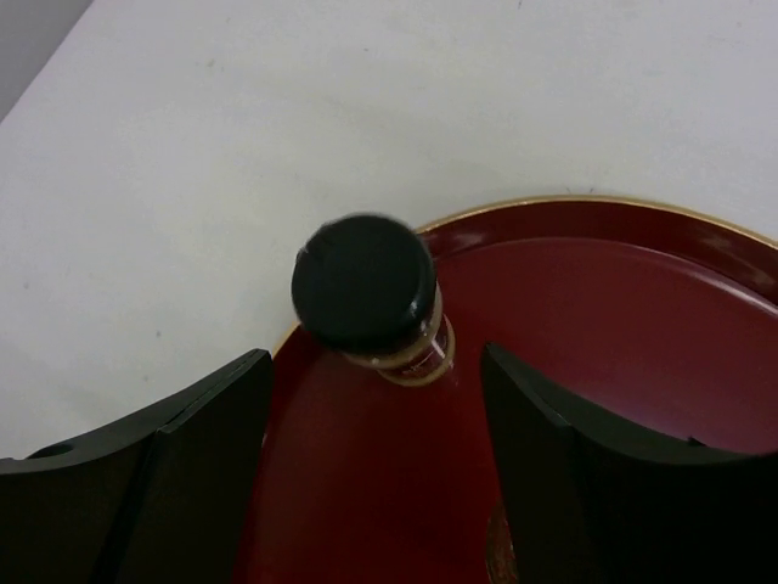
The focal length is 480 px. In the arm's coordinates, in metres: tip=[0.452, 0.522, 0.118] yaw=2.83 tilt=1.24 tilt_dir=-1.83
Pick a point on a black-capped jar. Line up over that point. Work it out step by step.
Black-capped jar: pixel (366, 291)
Going straight down, the gripper lands at: (375, 358)
Gap right in the image: about 0.003 m
Gap up in the image: about 0.013 m
Image right, in the arm's axes = (cos(yaw), sin(yaw)) = (cos(2.83), sin(2.83)) = (-0.952, 0.307)
Image up, in the arm's axes = (-sin(yaw), cos(yaw)) = (-0.307, -0.952)
Move = gap right * image right + gap up * image up = 0.003 * (-0.952, 0.307) + 0.013 * (-0.307, -0.952) = (-0.007, -0.011) m
New position = tip + move = (0.452, 0.522) + (-0.007, -0.011) = (0.445, 0.511) m
Length of the move = sqrt((-0.007)^2 + (-0.011)^2) = 0.013 m
Lined up before moving (within 0.02 m)? 0.013 < 0.02, so yes
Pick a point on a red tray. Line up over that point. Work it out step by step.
Red tray: pixel (638, 303)
Going straight down, the gripper lands at: (375, 358)
Gap right in the image: about 0.109 m
Gap up in the image: about 0.038 m
Image right, in the arm's axes = (cos(yaw), sin(yaw)) = (cos(2.83), sin(2.83)) = (-0.952, 0.307)
Image up, in the arm's axes = (-sin(yaw), cos(yaw)) = (-0.307, -0.952)
Move = gap right * image right + gap up * image up = 0.109 * (-0.952, 0.307) + 0.038 * (-0.307, -0.952) = (-0.115, -0.003) m
New position = tip + move = (0.452, 0.522) + (-0.115, -0.003) = (0.337, 0.519) m
Length of the move = sqrt((-0.115)^2 + (-0.003)^2) = 0.115 m
Lined up before moving (within 0.02 m)? 0.115 >= 0.02, so no
